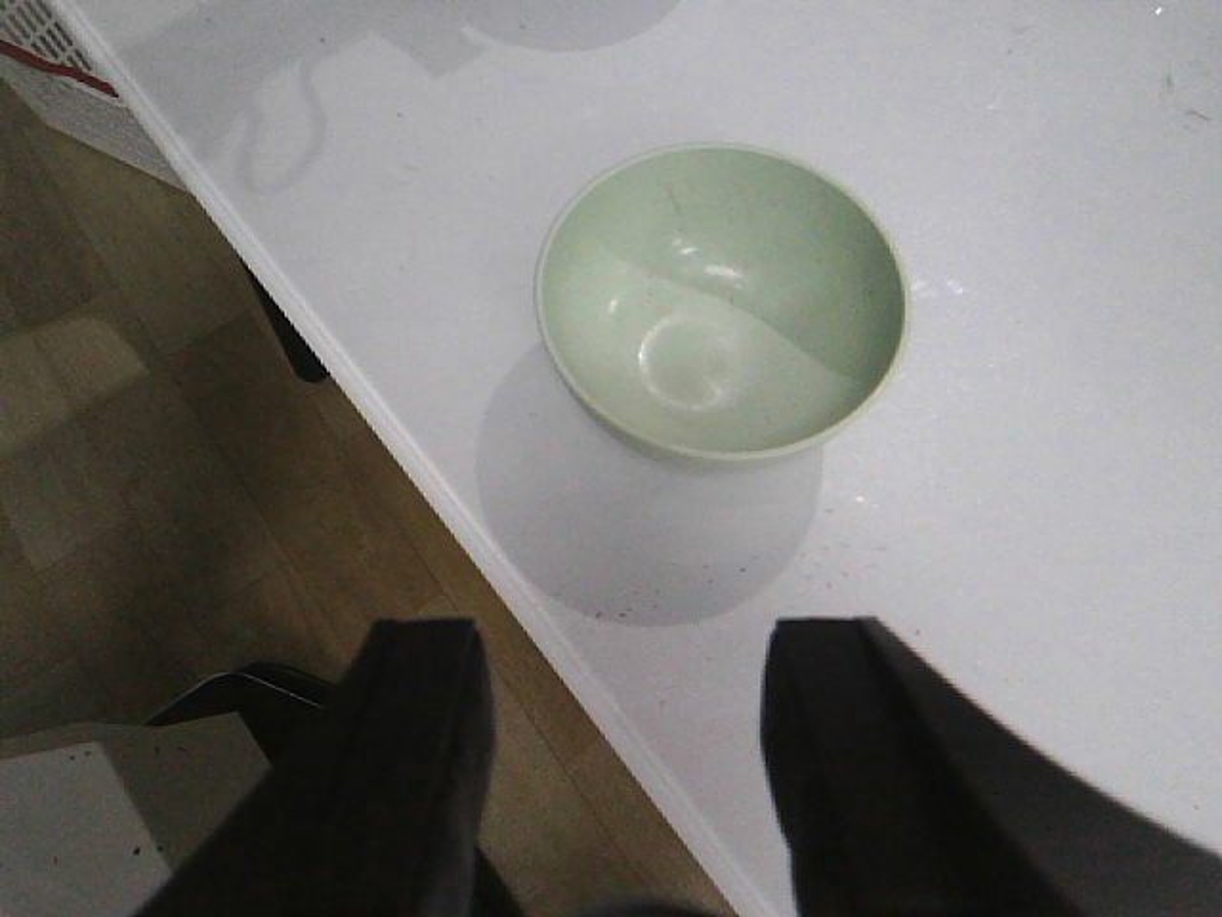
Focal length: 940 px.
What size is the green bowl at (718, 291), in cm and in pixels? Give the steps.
Physical span ≈ 13.0 cm
Edge pixels: (537, 302), (904, 302)
Apparent span = 904 - 537 = 367 px
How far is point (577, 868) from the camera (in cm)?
100.0
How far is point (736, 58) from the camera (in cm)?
46.3
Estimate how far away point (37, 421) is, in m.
1.195
